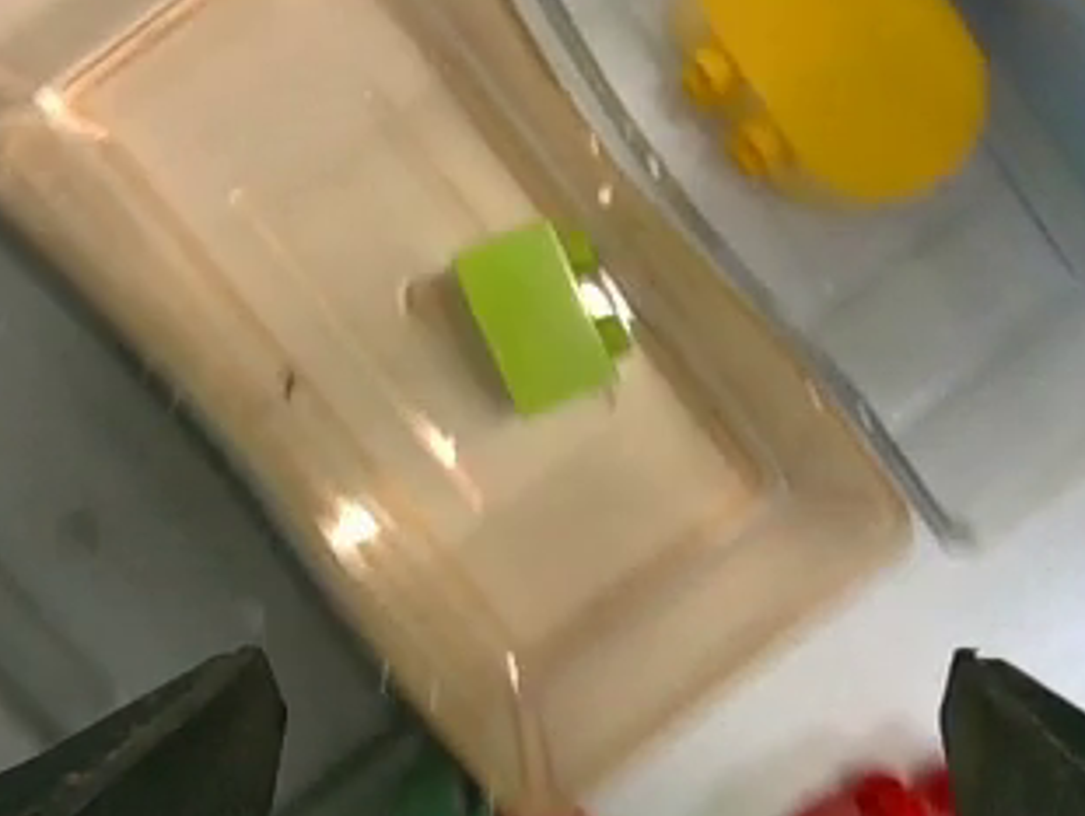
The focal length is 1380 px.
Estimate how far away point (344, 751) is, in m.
0.275
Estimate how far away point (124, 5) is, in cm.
25.0
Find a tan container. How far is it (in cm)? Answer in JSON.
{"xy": [215, 36], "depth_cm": 25.9}
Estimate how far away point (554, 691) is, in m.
0.273
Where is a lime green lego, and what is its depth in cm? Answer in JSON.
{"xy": [540, 302], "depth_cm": 23.9}
